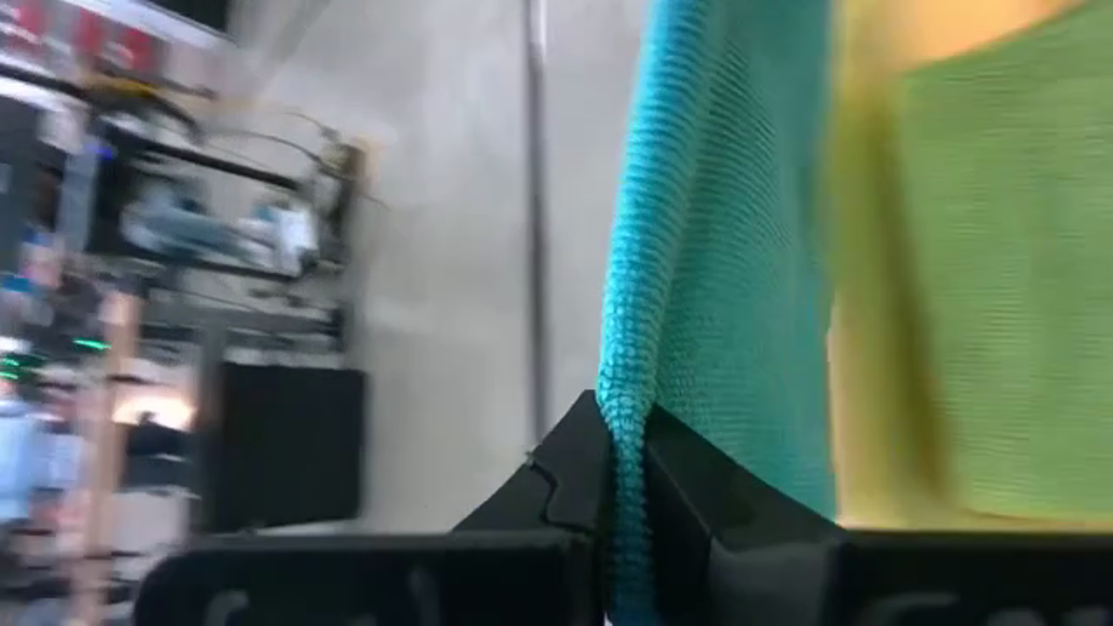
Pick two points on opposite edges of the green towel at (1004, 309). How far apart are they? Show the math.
Real size ≈ 16.0 cm
Endpoints: (1004, 40), (1004, 513)
Size in the image = 513 − 40 = 473 px
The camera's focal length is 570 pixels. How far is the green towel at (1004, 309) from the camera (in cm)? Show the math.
Distance = focal length × real size ÷ size in the image = 570 × 16.0 ÷ 473 = 19.3 cm
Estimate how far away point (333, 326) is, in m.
2.634
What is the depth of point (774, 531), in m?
0.057
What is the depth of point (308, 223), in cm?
270.2
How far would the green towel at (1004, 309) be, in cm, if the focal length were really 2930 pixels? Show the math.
Distance = focal length × real size ÷ size in the image = 2930 × 16.0 ÷ 473 = 99.1 cm
